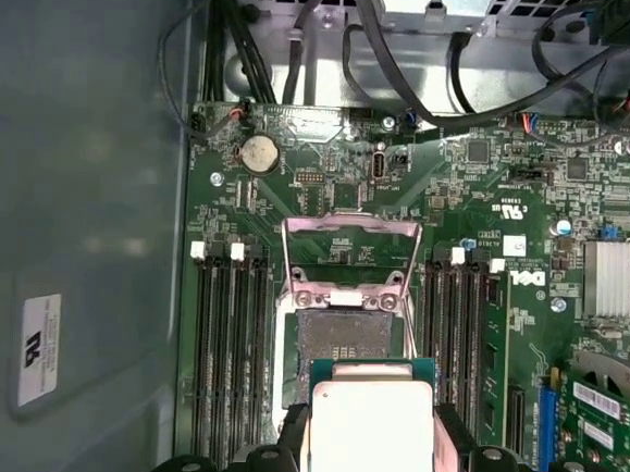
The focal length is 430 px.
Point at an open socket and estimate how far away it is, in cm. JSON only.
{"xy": [340, 339], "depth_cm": 23.7}
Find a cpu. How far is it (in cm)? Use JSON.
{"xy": [370, 425], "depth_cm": 15.0}
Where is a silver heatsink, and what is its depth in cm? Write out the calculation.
Position in the image: (628, 278)
Opposite edges: (629, 241), (629, 317)
Apparent span = 317 − 241 = 76 px
Actual span ≈ 4.1 cm
Depth = focal length × actual span / apparent span = 430 × 4.1 / 76 = 23.2 cm
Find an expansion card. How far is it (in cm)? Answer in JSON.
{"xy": [609, 421], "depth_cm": 18.7}
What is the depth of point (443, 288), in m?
0.239
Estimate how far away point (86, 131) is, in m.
0.144
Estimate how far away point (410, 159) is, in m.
0.246
